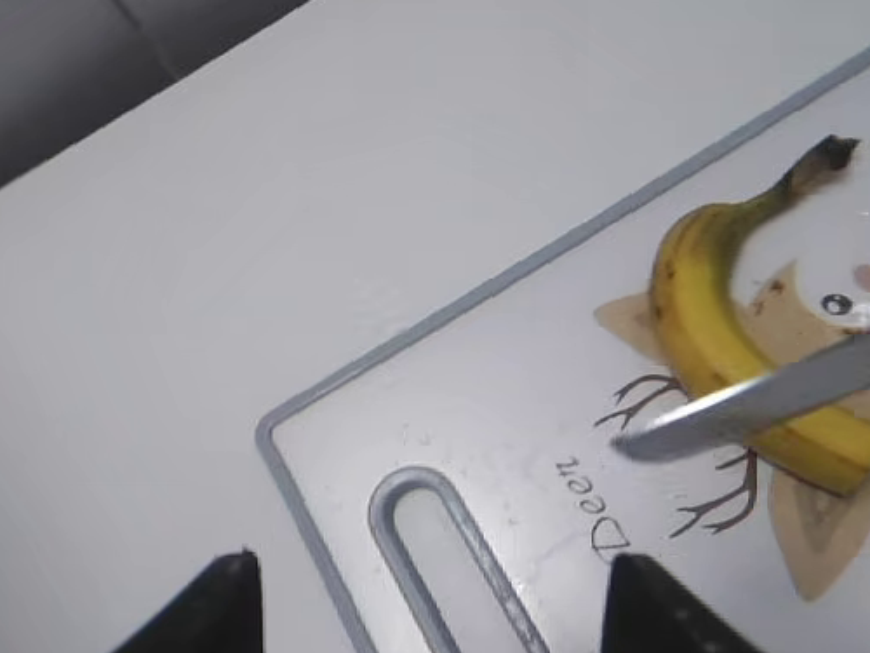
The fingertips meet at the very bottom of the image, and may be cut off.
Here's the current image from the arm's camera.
the blade at column 801, row 389 offset from fingertips along pointing direction (centimeters):
20.0
the banana at column 703, row 293 ahead of fingertips along the tool axis (centimeters):
23.0
L/R offset from the gripper to the blade at column 801, row 389 (centimeters; use signs: + is right):
14.1
left/right shift for the banana at column 703, row 293 (centimeters; positive means right):
11.1
